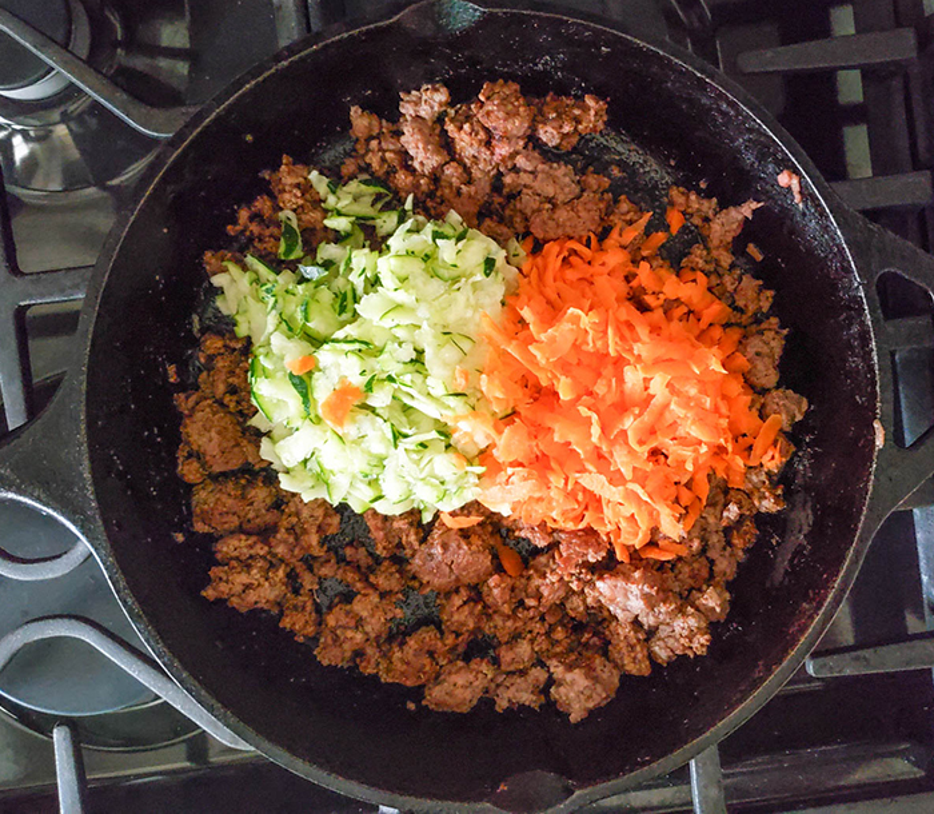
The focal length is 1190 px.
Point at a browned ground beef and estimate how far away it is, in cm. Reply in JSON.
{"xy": [443, 567], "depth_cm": 49.0}
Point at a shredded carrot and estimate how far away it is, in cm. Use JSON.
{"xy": [614, 398], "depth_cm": 44.6}
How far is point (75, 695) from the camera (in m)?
0.498
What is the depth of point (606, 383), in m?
0.445
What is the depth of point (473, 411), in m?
0.456
